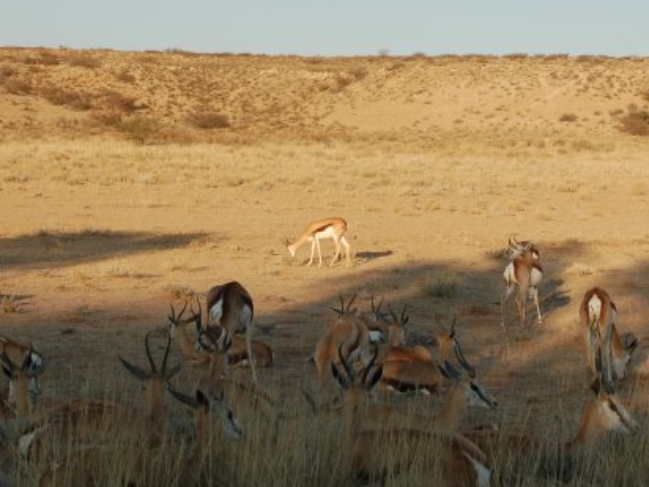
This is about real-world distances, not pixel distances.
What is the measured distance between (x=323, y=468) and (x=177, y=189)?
24.8 meters

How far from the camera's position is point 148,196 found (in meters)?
29.7

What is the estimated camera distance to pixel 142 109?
61967 millimetres

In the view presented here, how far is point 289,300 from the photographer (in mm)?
16289

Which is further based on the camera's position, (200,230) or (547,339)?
(200,230)

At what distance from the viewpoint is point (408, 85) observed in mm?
70467

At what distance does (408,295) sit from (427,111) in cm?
4882

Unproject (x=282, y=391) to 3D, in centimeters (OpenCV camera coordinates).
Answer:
(-37, 133, 1097)

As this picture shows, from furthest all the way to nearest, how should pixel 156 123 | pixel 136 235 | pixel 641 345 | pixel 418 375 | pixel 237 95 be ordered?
pixel 237 95, pixel 156 123, pixel 136 235, pixel 641 345, pixel 418 375

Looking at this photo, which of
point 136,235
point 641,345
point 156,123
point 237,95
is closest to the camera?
point 641,345

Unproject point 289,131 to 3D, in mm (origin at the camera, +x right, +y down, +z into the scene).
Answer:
(-1701, -5383, 57753)

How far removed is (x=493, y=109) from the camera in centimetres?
6406

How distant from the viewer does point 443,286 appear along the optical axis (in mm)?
16524

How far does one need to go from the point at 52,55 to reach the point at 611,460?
6977 cm

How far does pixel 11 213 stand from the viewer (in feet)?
84.7

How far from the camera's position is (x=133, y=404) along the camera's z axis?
938 centimetres

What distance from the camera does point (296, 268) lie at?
19041 millimetres

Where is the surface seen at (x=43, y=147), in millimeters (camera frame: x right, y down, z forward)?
(-10217, -3519, 44311)

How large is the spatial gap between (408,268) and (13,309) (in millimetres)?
6658

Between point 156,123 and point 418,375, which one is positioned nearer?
point 418,375

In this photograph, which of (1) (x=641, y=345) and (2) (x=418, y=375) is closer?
(2) (x=418, y=375)

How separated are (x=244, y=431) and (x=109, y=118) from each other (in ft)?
162

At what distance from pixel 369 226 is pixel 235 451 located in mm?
17923
